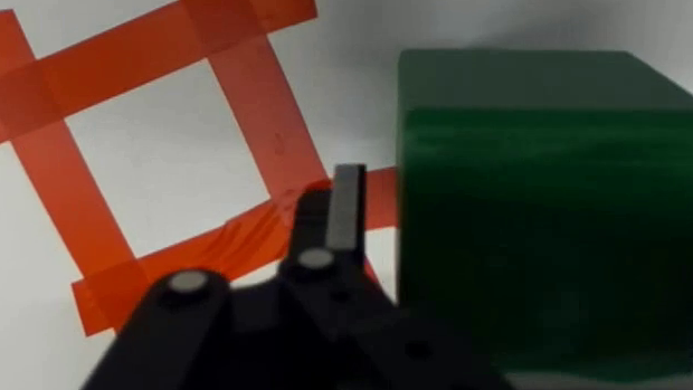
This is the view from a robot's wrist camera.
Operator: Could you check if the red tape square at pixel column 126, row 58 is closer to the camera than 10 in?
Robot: Yep
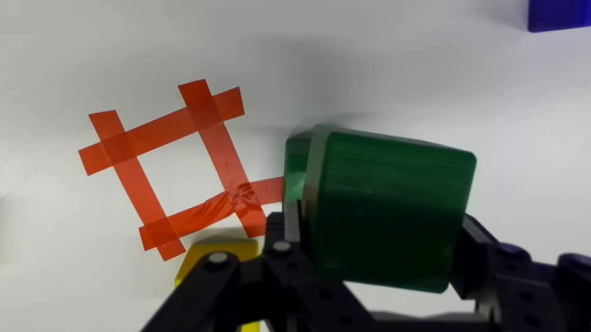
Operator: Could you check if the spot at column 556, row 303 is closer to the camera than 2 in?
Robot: Nope
